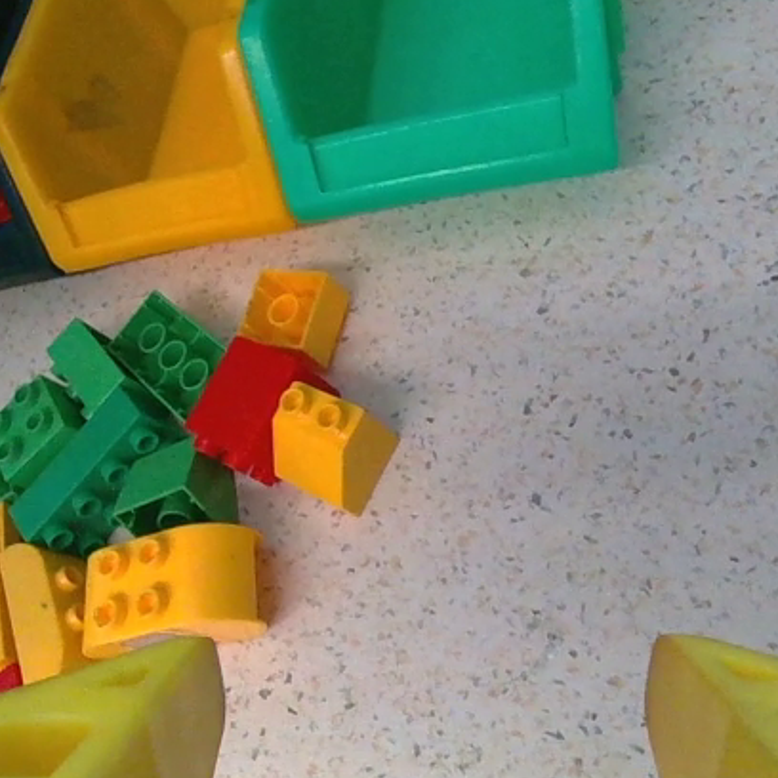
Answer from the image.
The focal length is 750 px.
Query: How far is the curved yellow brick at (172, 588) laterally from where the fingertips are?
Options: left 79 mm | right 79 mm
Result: left 79 mm
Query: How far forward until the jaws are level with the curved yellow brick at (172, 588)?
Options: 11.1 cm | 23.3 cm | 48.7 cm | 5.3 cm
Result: 11.1 cm
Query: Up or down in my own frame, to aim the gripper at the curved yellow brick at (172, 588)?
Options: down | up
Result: down
